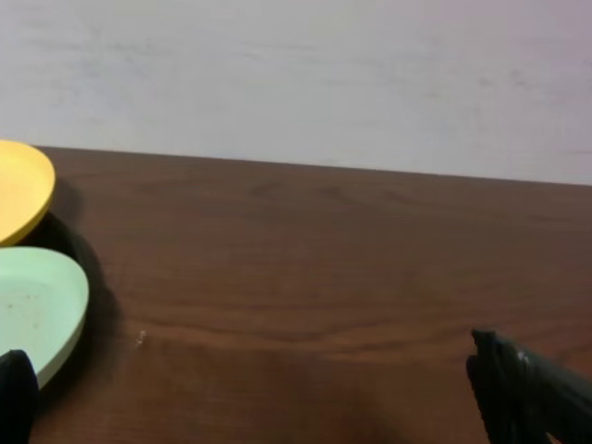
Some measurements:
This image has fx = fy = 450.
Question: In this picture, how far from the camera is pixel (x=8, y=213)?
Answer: 37.8 centimetres

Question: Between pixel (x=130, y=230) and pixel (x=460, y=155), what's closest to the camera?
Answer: Pixel (x=130, y=230)

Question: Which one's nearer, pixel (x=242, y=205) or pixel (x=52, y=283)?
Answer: Pixel (x=52, y=283)

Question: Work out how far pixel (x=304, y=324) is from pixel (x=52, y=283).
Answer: 19.6 centimetres

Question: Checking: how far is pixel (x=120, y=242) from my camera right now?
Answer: 41.4 centimetres

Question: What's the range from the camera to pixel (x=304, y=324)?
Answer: 35.7 centimetres

